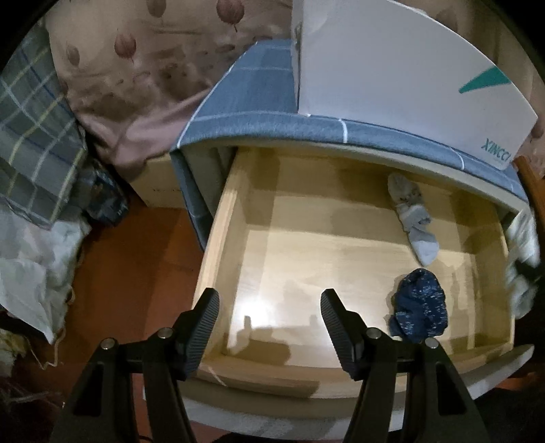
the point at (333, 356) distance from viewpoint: 19.2 centimetres
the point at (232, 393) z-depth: 11.5 centimetres
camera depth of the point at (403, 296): 19.6 centimetres
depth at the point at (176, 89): 41.5 centimetres
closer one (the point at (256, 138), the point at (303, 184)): the point at (256, 138)
